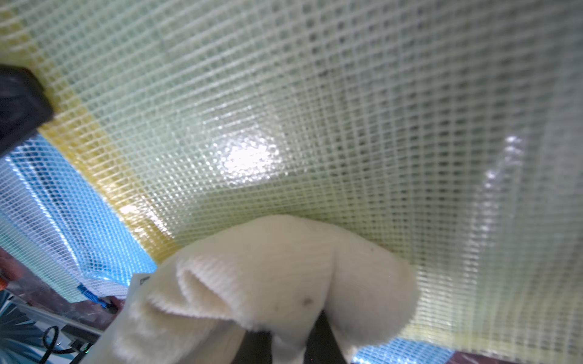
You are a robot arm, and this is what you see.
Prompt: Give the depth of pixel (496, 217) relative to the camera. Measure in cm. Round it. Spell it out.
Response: six centimetres

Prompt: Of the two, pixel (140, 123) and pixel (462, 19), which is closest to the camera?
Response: pixel (462, 19)

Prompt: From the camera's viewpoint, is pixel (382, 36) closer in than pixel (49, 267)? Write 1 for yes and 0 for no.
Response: 1

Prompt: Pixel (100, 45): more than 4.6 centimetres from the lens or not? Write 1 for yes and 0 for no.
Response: 1

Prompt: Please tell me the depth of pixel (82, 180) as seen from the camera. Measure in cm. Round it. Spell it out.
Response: eleven centimetres

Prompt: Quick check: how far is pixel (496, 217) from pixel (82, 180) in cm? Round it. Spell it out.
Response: eighteen centimetres

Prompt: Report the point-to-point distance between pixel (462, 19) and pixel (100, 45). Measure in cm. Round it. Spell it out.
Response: eleven centimetres

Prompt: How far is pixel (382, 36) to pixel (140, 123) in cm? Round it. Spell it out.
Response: nine centimetres

